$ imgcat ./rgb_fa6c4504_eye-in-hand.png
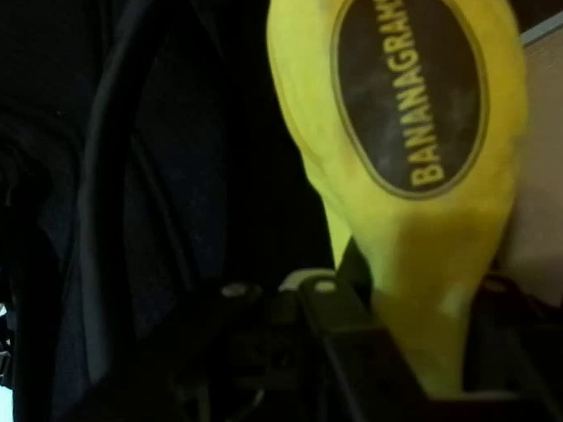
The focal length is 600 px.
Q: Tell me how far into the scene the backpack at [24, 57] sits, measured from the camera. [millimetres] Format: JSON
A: {"result_mm": 382}
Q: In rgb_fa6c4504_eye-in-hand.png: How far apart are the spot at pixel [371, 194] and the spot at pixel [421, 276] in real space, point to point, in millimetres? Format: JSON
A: {"result_mm": 21}
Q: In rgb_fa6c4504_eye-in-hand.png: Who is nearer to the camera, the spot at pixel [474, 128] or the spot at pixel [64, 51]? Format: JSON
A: {"result": "spot at pixel [474, 128]"}
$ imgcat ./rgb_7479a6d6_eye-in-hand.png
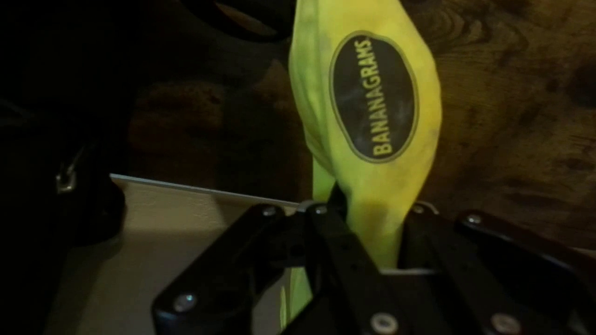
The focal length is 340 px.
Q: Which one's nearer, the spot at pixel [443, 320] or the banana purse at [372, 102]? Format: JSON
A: {"result": "spot at pixel [443, 320]"}
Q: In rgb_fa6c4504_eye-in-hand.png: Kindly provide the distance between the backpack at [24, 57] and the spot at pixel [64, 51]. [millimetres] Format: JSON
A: {"result_mm": 30}
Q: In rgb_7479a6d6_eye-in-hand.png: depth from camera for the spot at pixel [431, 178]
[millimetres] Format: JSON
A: {"result_mm": 353}
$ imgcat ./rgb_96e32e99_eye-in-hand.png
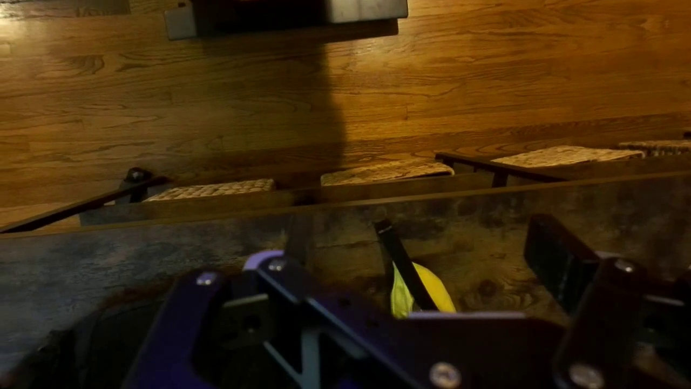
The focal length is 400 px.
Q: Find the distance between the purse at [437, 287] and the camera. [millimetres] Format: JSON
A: {"result_mm": 492}
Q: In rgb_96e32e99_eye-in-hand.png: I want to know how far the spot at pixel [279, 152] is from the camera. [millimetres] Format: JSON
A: {"result_mm": 1256}
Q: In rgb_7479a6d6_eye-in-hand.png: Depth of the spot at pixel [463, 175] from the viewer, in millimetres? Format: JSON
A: {"result_mm": 352}
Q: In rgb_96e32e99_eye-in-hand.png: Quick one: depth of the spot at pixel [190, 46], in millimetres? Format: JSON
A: {"result_mm": 1174}
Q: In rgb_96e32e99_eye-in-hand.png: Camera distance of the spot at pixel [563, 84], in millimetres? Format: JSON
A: {"result_mm": 1308}
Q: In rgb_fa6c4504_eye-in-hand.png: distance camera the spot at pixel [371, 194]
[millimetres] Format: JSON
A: {"result_mm": 126}
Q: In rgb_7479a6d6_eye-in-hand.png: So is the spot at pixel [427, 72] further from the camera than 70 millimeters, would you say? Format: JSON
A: {"result": true}
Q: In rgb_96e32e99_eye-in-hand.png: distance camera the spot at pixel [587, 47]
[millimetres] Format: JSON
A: {"result_mm": 1295}
